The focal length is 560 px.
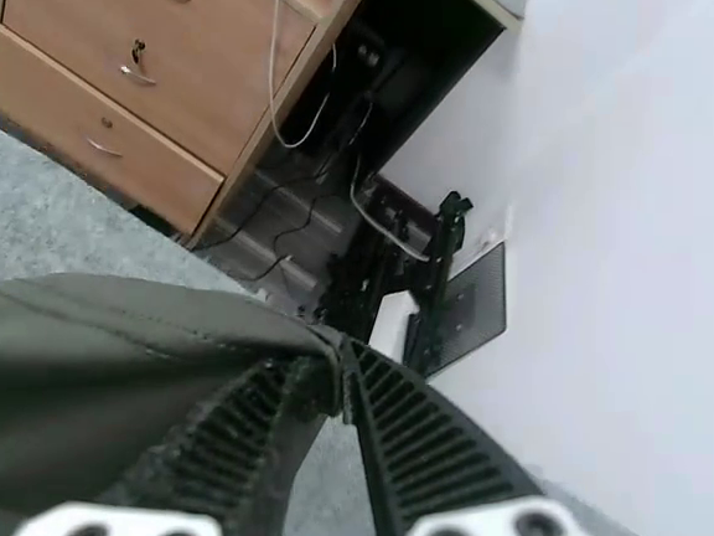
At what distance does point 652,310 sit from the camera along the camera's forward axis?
2.003 feet

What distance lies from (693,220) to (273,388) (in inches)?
26.09

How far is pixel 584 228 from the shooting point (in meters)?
0.780

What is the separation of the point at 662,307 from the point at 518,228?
1.100 ft

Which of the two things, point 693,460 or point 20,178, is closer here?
point 20,178

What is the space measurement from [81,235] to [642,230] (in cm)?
62.3

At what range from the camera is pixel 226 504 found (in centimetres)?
8.3

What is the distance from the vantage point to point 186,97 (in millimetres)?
1018

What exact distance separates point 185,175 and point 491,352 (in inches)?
26.96

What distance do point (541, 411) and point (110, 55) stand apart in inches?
36.35

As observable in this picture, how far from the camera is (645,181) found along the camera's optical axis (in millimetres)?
731

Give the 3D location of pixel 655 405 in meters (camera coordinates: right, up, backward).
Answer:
(0.288, -0.132, -0.548)

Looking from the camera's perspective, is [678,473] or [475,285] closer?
[678,473]

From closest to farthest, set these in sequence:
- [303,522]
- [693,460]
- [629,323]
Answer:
[303,522]
[693,460]
[629,323]

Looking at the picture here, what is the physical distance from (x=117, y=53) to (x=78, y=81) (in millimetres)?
107

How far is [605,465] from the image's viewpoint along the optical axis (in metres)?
0.553

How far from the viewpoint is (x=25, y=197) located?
324 mm

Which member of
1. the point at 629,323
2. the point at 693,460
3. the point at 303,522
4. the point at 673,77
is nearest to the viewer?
the point at 303,522

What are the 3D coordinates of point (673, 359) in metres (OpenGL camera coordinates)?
(0.312, -0.090, -0.560)

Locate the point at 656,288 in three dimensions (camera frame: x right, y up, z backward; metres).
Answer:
(0.329, -0.022, -0.622)

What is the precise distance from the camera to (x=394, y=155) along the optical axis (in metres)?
1.385

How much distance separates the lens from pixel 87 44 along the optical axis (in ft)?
3.311

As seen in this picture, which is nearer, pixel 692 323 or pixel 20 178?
pixel 20 178
